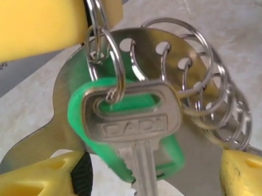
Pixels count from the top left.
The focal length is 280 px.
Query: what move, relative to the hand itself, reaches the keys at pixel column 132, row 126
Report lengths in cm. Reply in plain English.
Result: 0.7 cm to the left, 2.0 cm up and 0.4 cm back, relative to the hand.
